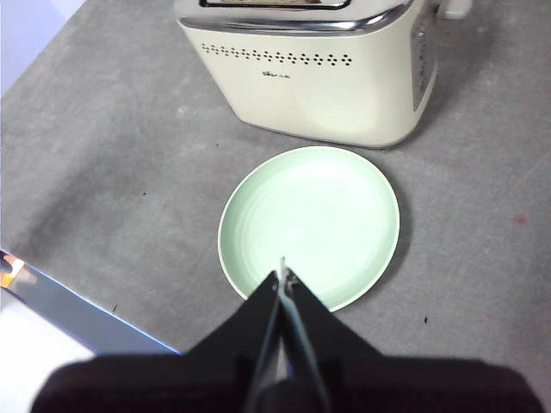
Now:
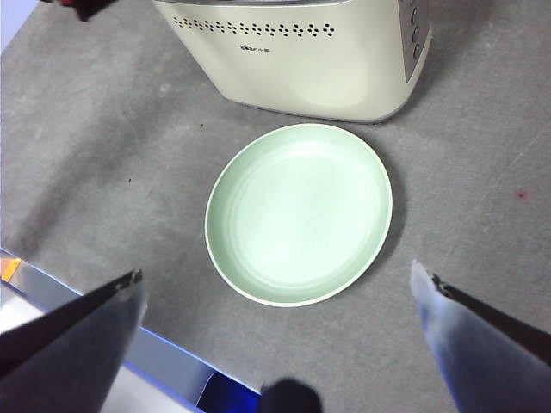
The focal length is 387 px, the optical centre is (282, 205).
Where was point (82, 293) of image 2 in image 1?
[90, 300]
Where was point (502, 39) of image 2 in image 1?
[502, 77]
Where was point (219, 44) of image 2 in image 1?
[243, 69]
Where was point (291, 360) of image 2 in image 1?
hidden
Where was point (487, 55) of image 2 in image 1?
[488, 91]
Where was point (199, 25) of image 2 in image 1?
[225, 51]
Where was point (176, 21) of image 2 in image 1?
[204, 47]
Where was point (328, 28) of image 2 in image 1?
[346, 59]
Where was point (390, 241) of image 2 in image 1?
[397, 259]
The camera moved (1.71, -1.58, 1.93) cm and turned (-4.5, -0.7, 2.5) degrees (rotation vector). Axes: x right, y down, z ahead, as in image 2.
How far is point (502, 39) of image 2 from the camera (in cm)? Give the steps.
Same point in image 1: (502, 77)
Lens distortion: small
With the camera's turn undone = (502, 77) rotated by (4.5, 0.7, -2.5) degrees = (509, 31)
Disparity in y = 31 - 39 = -8 px, too small to triangulate
Depth ~ 41.4 cm
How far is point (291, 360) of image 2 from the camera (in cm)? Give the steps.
Same point in image 1: hidden, so can't triangulate
Depth ~ 36.0 cm
